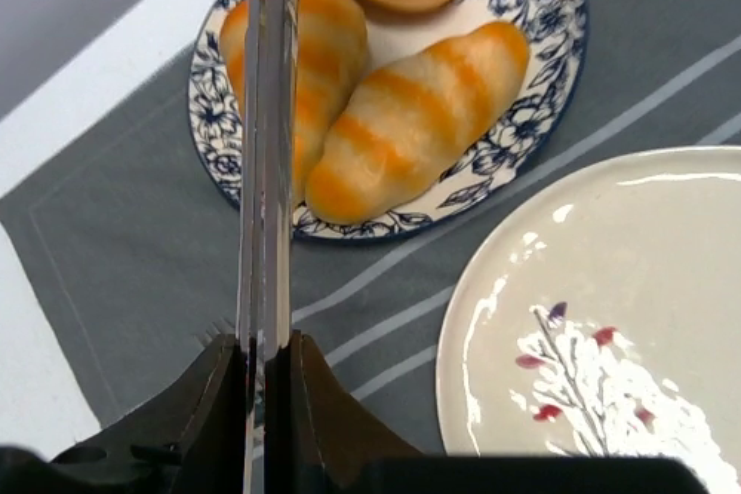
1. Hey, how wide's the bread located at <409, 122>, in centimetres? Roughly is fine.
My estimate is 6 centimetres.
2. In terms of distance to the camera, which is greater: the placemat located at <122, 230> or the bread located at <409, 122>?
The placemat is more distant.
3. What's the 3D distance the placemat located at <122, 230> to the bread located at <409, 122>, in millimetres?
Roughly 189 millimetres in a straight line.
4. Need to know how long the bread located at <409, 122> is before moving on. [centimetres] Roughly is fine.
13 centimetres or so.
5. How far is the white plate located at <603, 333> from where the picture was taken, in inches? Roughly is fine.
10 inches or so.
